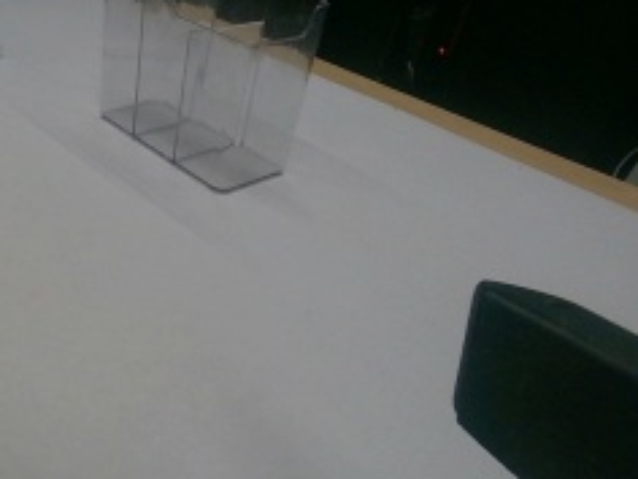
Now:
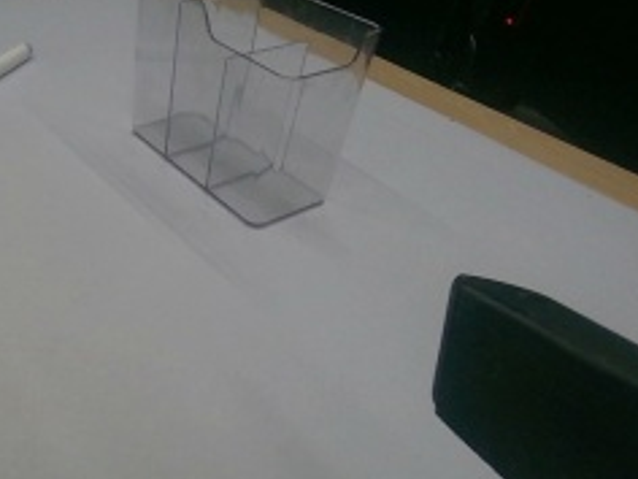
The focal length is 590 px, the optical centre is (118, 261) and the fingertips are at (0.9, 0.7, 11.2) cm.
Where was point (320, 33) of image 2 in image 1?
[272, 14]
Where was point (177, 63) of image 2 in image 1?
[142, 46]
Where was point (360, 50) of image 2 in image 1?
[310, 25]
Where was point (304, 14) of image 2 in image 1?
out of view
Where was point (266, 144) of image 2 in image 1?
[226, 125]
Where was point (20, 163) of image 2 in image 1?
out of view
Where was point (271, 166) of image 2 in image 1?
[232, 143]
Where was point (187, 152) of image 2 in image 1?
[154, 132]
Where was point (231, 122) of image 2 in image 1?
[193, 104]
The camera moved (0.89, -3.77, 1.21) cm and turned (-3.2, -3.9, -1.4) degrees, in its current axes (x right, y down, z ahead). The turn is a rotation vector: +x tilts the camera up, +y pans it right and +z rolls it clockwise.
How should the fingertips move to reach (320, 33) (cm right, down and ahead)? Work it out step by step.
Match in image 1: (272, 14)
Lens distortion: small
Without the rotation = (272, 14) rotated by (3.2, 3.9, 1.4) degrees = (327, -27)
Disparity in y = -27 - 33 = -60 px
Pixels from centre = -27 - 261 = -288 px
Depth = (focal length * move down - pixels from centre * move ahead) / disparity = (590 * (-3.77) - (-288) * 1.21) / (-60) = (-2224.3 - (-348.48)) / (-60) = -1875.82 / (-60) = 31.3 cm
Right of the camera = (x - centre x) * depth / focal length = (320 - 118) * 31.3 / 590 = 10.7 cm
Down from the camera = (y - centre y) * depth / focal length = (33 - 261) * 31.3 / 590 = -12.1 cm
From the fingertips = (right, down, depth) - fingertips = (10.7, -12.1, 31.3) - (0.9, 0.7, 11.2) = (9.8, -12.8, 20.1) cm
Would closing now pinch that exact spot? no
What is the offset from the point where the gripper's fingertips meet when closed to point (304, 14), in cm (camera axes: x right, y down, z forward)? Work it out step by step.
Match in image 1: out of view, so can't triangulate
Depth ~ 31.6 cm
Right of the camera = (x - centre x) * depth / focal length = (304 - 118) * 31.6 / 590 = 10.0 cm
Down from the camera = (y - centre y) * depth / focal length = (14 - 261) * 31.6 / 590 = -13.2 cm
From the fingertips = (right, down, depth) - fingertips = (10.0, -13.2, 31.6) - (0.9, 0.7, 11.2) = (9.1, -13.9, 20.4) cm
Would closing now pinch that exact spot? no
